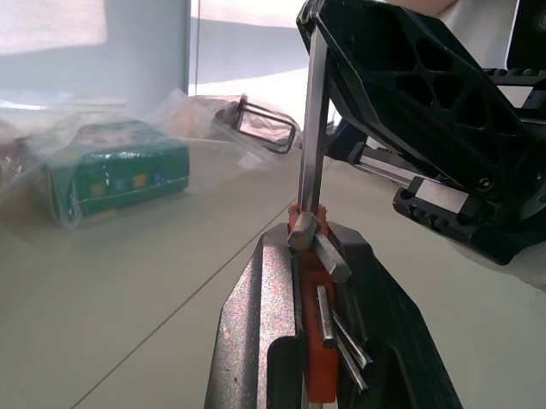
[INFO] real distance the green box @ (115, 171) to the surface at (480, 204): 39.8 centimetres
[INFO] the hex key holder @ (314, 344) or the green box @ (115, 171) nearer camera: the hex key holder
[INFO] the surface at (268, 271) distance to camera: 7.2 centimetres
[INFO] the hex key holder @ (314, 344) → the surface at (348, 18) length: 6.7 centimetres
[INFO] nearer the camera, the surface at (312, 292) or the surface at (470, 223): the surface at (312, 292)
